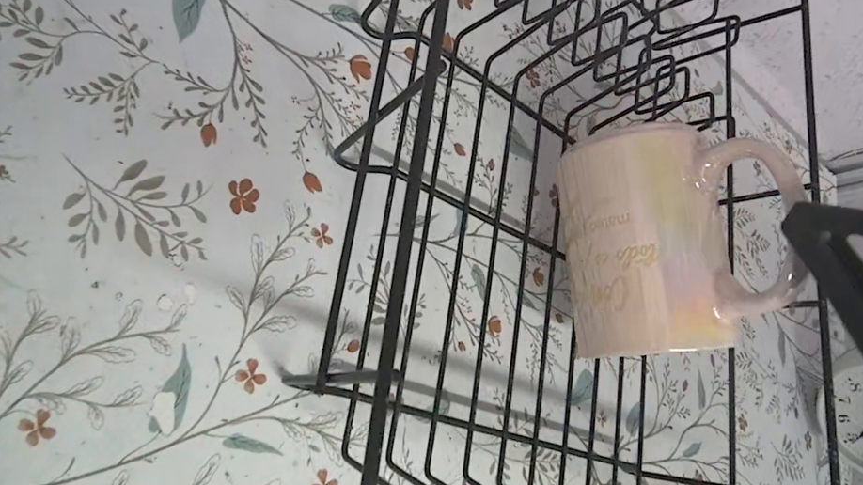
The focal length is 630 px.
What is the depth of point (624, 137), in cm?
34.3
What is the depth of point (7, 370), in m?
0.237
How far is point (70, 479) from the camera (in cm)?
24.4
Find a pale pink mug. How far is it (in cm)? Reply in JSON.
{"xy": [660, 297], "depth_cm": 33.4}
